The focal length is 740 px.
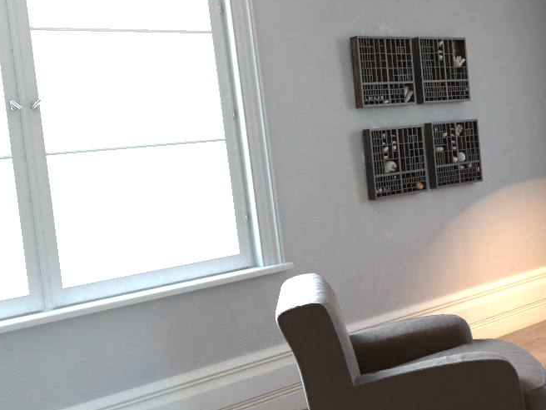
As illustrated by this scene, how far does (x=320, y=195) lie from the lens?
13.6ft

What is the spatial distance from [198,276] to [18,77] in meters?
1.28

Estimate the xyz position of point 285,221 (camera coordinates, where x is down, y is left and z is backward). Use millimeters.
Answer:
(87, -63, -3976)

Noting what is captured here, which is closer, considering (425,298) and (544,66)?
(425,298)

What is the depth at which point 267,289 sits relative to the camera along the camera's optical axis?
12.7 ft

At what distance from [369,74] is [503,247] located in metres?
1.67

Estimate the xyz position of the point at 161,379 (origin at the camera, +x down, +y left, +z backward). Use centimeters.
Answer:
(82, 53, -346)

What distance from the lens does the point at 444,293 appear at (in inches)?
187

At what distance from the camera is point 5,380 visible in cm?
301

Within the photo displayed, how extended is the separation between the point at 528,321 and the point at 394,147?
1.72m

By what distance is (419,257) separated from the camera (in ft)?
15.1

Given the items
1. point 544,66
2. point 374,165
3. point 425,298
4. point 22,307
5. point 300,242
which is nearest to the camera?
point 22,307

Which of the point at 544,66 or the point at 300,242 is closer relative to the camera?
the point at 300,242

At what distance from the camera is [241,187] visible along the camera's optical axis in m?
3.85

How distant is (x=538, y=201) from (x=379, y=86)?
1.78 metres

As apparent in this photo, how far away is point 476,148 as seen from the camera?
4.92 meters

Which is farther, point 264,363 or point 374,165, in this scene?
point 374,165

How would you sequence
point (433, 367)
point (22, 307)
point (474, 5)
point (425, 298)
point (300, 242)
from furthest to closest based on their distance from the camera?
point (474, 5), point (425, 298), point (300, 242), point (22, 307), point (433, 367)

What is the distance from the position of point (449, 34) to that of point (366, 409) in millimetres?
3135

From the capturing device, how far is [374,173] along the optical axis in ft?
14.2

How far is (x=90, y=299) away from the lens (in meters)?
3.32

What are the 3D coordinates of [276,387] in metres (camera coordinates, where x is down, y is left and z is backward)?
(0.93, -0.02, -3.83)

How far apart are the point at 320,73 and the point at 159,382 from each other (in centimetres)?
192
